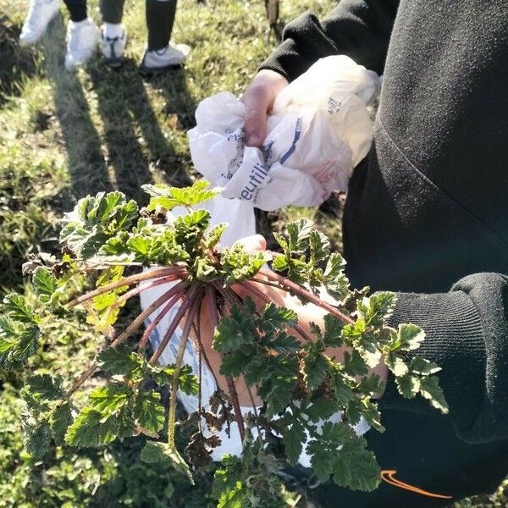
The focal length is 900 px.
### Has the red plant stem at [229, 379] got more than 40 centimetres of space between it and the camera?
yes

### Give an estimate of the distance between the red plant stem at [229, 379] and the jacket cuff at [447, 353]. Measure in centimetres.
17 centimetres

### I'm checking: the jacket cuff at [447, 353] further than 50 centimetres from the camera?
yes

### What's the camera depth reading for pixel [372, 31]? Measure in centimetres.
91 centimetres

### Guess how far pixel [254, 91] is from the lens. Measure in centimetres.
91 centimetres

### What depth would a depth sensor at the camera report for pixel [312, 104]? Measure in centimetres.
90 centimetres

### Say the depth of pixel [238, 104]. Measure in centimetres.
92 centimetres

### Please determine how far apart pixel [254, 91] and pixel [372, 31] are. Measure in centimetres.
13 centimetres

